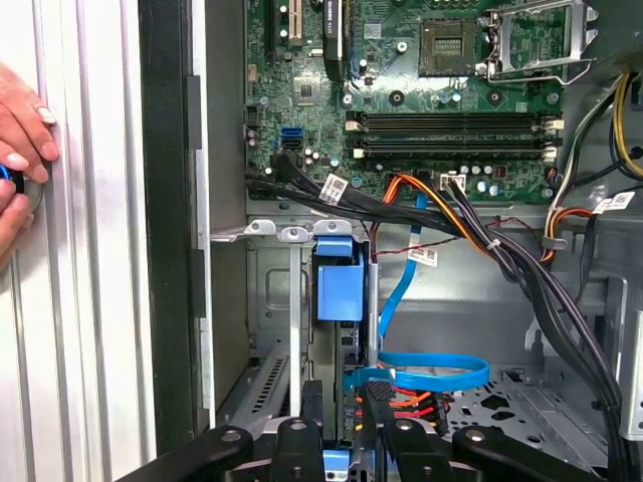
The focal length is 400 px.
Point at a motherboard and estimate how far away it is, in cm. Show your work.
Pixel: (374, 89)
Endpoints: (246, 99), (560, 102)
Size in pixels = sqrt((560 - 246)^2 + (102 - 99)^2) = 314 px
Actual size: about 24.4 cm
Distance = focal length * actual size / size in pixels = 400 * 24.4 / 314 = 31.1 cm
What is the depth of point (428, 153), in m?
0.301
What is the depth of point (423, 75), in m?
0.309
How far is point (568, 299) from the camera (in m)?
0.240
